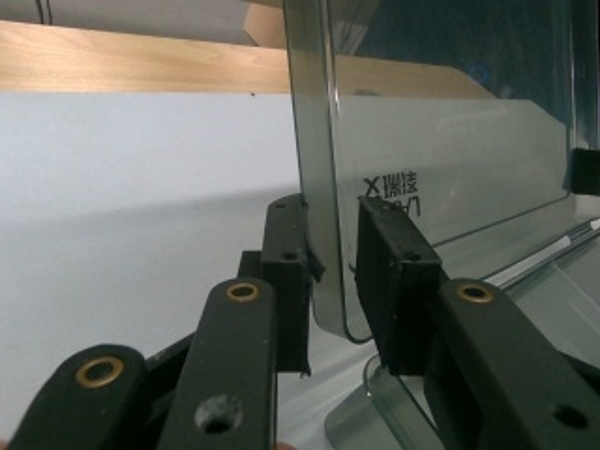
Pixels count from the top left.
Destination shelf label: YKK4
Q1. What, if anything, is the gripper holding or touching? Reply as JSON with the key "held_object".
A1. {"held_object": "clear plastic panel or container wall"}

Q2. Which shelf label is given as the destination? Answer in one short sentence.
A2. The destination shelf label is YKK4.

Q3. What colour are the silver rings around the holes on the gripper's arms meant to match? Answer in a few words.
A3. The rings are brass-coloured, not silver

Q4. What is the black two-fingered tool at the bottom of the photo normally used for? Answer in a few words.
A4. Gripping and moving objects

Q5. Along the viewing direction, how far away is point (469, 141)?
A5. Approximately 18 cm.

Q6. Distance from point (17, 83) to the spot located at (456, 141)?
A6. My estimate is 22 cm.

